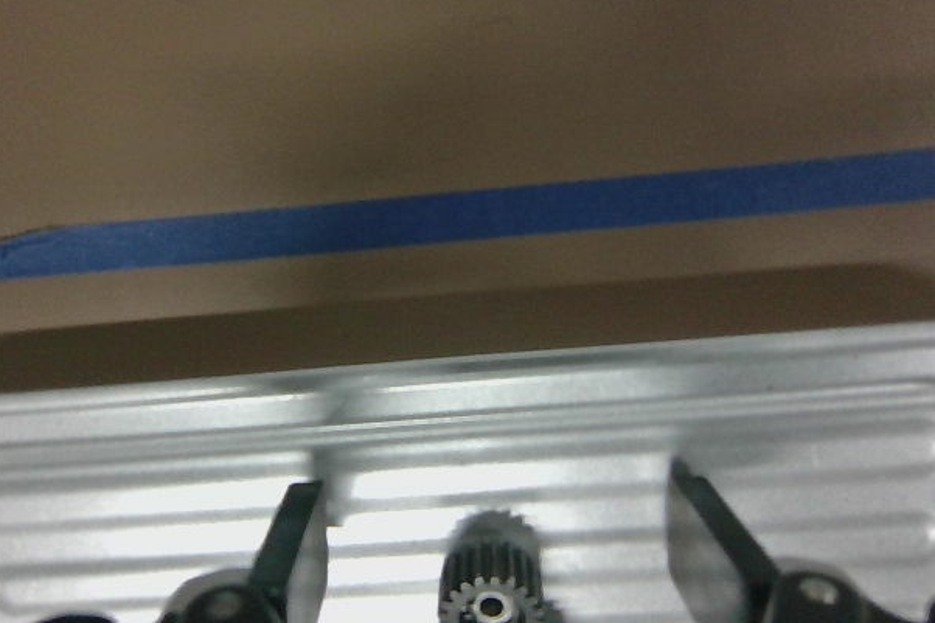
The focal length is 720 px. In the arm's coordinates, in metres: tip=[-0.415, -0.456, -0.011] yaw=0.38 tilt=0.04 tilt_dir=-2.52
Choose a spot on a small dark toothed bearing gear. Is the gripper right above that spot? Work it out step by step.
Small dark toothed bearing gear: pixel (491, 575)
Spot straight below the gripper: (494, 510)
Gap right in the picture ≈ -0.001 m
Gap up in the picture ≈ -0.005 m
Picture right, in the arm's axes = (cos(yaw), sin(yaw)) = (cos(0.38), sin(0.38)) = (0.929, 0.371)
Picture up, in the arm's axes = (-sin(yaw), cos(yaw)) = (-0.371, 0.929)
Move = gap right × picture right + gap up × picture up = -0.001 × (0.929, 0.371) + (-0.005) × (-0.371, 0.929) = (0.001, -0.005) m
Goal = tip + move = (-0.415, -0.456) + (0.001, -0.005) = (-0.414, -0.461) m
Distance to move = √(0.001² + (-0.005)²) = 0.005 m
Lined up (within 0.02 m)? 0.005 < 0.02, so yes
